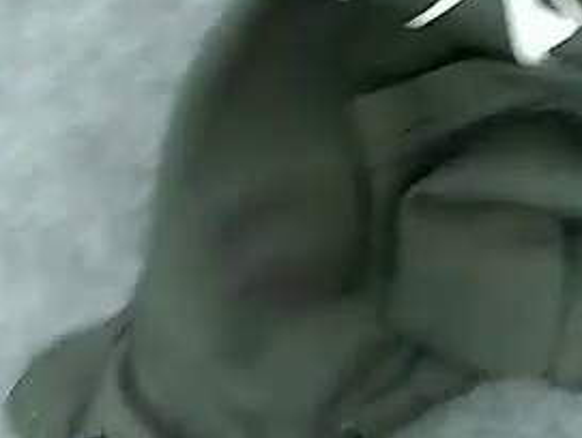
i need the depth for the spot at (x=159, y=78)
Estimated at 27.1 cm.
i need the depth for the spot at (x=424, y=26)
Estimated at 23.3 cm.
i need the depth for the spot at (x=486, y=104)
Estimated at 22.4 cm.
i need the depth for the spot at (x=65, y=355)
Estimated at 25.2 cm.
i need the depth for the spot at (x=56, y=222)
Estimated at 26.2 cm.
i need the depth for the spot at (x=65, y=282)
Estimated at 26.0 cm.
